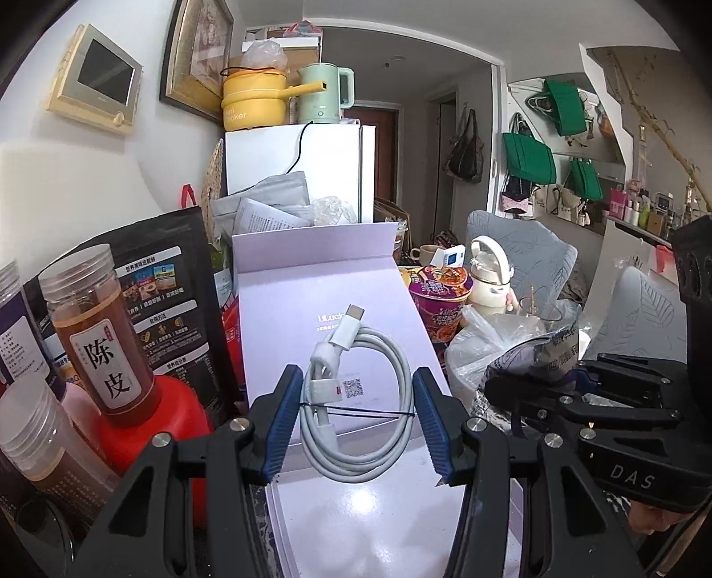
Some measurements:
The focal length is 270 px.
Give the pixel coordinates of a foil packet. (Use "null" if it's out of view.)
[525, 356]
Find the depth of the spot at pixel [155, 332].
about 21.0 cm
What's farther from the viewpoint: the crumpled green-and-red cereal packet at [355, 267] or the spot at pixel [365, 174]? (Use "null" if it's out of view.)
null
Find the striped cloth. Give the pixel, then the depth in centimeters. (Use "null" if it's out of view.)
null
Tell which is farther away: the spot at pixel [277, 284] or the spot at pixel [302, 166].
the spot at pixel [302, 166]
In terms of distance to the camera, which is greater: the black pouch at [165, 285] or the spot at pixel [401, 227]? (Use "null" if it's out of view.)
the spot at pixel [401, 227]
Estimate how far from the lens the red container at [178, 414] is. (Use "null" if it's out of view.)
about 15.6 cm
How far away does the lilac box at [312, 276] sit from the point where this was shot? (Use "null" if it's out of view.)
about 35.7 cm
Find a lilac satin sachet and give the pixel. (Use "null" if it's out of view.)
null
